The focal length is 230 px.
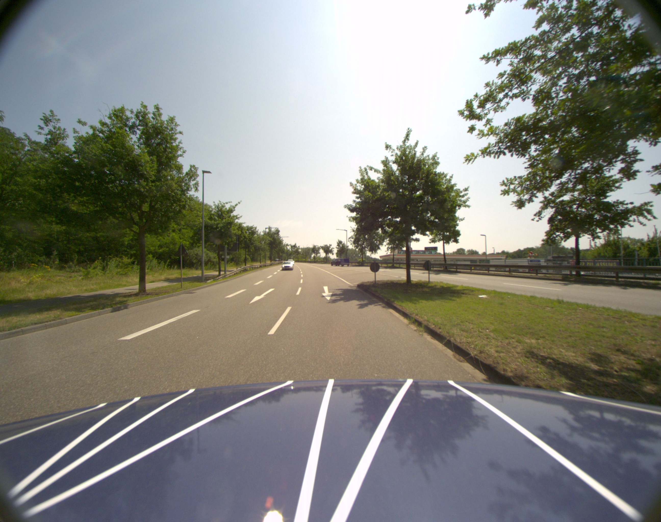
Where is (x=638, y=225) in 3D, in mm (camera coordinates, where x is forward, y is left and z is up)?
(11809, -15622, 1928)

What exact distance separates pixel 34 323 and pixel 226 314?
520 centimetres

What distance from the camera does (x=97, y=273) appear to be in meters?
17.7

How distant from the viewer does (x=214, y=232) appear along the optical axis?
20212mm

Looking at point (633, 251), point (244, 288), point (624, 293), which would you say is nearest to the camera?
point (624, 293)

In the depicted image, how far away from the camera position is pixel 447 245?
25.6 m

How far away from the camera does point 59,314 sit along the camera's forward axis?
7.87 metres

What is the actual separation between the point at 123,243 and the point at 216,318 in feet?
71.6

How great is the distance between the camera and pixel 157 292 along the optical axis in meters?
13.2

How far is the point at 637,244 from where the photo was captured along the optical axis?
27.4m

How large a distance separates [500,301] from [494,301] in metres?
0.19

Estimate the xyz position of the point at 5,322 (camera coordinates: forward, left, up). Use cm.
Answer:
(684, 962, -172)

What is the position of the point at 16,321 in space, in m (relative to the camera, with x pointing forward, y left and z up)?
(6.84, 9.29, -1.72)

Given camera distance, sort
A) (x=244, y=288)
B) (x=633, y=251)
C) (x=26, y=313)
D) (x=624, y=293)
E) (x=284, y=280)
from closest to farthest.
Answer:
(x=26, y=313)
(x=624, y=293)
(x=244, y=288)
(x=284, y=280)
(x=633, y=251)

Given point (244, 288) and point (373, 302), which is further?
point (244, 288)

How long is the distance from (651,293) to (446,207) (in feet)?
26.9

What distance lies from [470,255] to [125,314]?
6579cm

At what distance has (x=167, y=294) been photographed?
12173 millimetres

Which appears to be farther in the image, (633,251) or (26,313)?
(633,251)

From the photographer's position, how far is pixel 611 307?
6961 mm

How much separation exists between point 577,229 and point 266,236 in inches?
1675

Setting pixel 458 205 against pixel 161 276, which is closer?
pixel 458 205

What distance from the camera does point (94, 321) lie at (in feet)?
25.4
